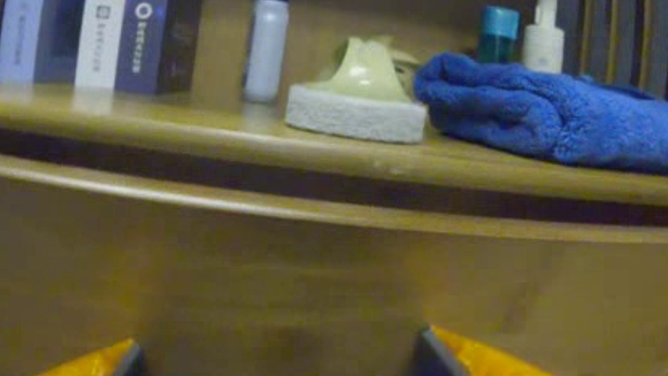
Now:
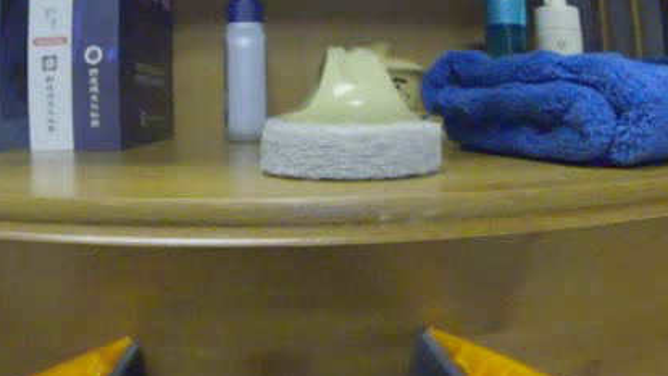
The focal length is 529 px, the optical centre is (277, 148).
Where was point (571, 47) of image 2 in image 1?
[551, 65]
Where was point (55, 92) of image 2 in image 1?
[104, 38]
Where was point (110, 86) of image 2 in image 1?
[154, 39]
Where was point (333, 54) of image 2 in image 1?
[352, 42]
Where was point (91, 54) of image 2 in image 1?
[141, 9]
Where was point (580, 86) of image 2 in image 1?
[538, 97]
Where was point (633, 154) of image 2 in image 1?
[570, 154]
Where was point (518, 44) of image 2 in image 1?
[505, 55]
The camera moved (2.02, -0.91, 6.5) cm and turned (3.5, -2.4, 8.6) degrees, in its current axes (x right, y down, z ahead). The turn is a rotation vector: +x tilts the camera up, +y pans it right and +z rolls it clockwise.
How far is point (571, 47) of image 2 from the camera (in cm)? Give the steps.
Match in image 1: (551, 65)
Lens distortion: too large to triangulate
Depth ≈ 40.3 cm
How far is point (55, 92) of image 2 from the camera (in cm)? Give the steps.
Match in image 1: (104, 38)
Lens distortion: too large to triangulate
Depth ≈ 33.4 cm
